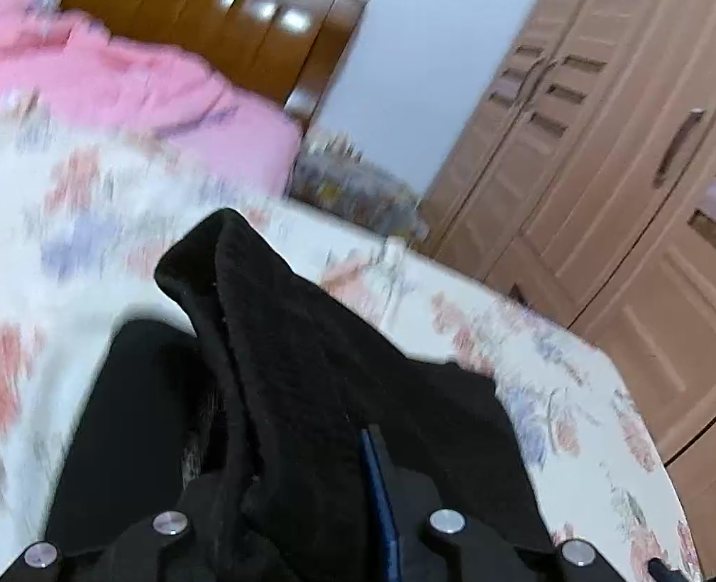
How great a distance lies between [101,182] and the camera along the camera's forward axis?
0.43 m

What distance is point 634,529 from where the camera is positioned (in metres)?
0.39

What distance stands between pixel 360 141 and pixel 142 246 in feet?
5.14

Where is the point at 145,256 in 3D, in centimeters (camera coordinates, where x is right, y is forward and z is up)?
(-19.1, 36.4, 3.5)

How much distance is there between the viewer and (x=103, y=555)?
6.0 cm

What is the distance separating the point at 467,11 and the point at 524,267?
1.15 metres

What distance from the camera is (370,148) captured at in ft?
5.97

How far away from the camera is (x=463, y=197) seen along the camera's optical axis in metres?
1.57

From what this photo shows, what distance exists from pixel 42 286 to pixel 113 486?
205 mm

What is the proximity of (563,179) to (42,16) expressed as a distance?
1.63 meters

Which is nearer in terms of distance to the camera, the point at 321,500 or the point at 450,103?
the point at 321,500

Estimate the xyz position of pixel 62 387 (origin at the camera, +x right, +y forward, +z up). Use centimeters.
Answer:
(-18.4, 22.4, -5.7)

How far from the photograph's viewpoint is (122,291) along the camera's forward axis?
31.7 cm

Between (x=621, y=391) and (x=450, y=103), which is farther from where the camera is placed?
(x=450, y=103)

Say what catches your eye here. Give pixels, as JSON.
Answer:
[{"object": "black pants", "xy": [315, 433]}, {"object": "tan wardrobe", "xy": [705, 184]}]

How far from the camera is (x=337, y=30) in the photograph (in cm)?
146.2

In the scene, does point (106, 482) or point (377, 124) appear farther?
point (377, 124)

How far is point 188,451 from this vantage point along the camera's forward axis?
0.19 meters
